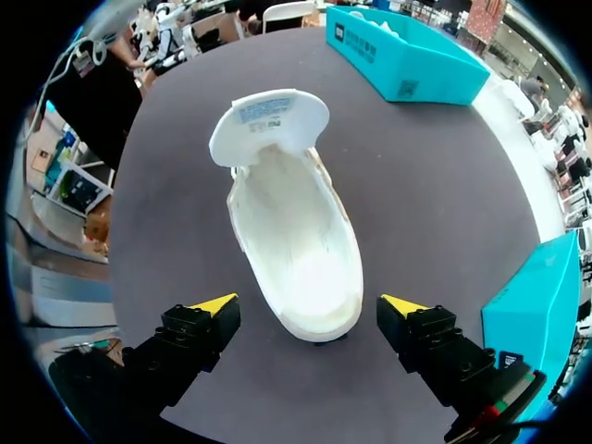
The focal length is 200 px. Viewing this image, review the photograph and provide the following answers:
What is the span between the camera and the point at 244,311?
21.6 centimetres

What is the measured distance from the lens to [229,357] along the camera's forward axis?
0.651 feet

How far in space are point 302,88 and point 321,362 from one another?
459mm

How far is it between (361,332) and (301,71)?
50.5cm

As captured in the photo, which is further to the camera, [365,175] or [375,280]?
[365,175]

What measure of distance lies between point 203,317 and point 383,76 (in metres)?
0.431

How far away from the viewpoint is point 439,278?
0.716ft

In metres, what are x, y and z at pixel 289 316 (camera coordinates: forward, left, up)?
(0.123, 0.013, -0.061)

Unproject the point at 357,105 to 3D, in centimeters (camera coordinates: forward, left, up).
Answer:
(30.0, -8.8, 22.3)

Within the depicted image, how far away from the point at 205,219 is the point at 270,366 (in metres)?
0.217

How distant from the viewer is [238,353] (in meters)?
0.200

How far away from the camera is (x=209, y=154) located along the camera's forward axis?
280 mm

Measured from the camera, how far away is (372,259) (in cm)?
22.9

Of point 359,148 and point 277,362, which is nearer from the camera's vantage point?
point 277,362

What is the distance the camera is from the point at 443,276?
0.219m

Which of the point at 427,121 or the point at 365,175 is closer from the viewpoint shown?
the point at 365,175

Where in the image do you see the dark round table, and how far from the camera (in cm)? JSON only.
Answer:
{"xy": [435, 185], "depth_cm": 25.4}

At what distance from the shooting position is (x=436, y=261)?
0.225 meters

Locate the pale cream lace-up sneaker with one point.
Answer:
(296, 251)
